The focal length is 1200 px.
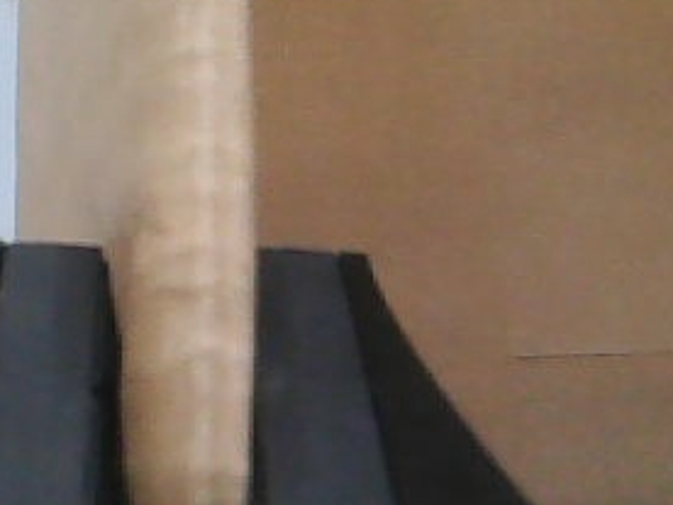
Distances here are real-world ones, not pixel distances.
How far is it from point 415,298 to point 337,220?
0.101 ft

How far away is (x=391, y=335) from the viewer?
0.104m

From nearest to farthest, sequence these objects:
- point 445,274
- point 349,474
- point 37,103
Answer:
point 349,474
point 37,103
point 445,274

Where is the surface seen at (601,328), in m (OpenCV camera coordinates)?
(0.076, 0.021, 0.376)

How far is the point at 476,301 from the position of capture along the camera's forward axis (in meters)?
0.364

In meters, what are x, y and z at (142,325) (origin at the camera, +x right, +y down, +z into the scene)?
(-0.015, 0.006, 0.095)

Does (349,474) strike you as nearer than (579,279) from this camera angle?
Yes

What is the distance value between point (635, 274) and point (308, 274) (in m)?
0.290

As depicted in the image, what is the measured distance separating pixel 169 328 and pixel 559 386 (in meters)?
0.287

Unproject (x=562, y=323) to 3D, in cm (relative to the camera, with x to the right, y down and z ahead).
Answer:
(6.4, 1.9, 37.3)

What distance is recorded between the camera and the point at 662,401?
37.6 centimetres

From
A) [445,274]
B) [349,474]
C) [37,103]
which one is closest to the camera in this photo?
[349,474]

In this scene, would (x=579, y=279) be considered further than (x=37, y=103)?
Yes

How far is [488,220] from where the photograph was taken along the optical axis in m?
0.371

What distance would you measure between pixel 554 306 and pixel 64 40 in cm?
24.2

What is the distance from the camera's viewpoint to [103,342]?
98 mm

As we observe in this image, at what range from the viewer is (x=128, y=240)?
10.3 cm

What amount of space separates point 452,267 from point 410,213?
1.9cm

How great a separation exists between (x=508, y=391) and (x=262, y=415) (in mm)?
276

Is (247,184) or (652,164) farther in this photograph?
(652,164)

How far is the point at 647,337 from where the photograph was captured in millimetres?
380

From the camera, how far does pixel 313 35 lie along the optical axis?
0.360 meters

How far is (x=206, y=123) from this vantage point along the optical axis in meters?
0.100
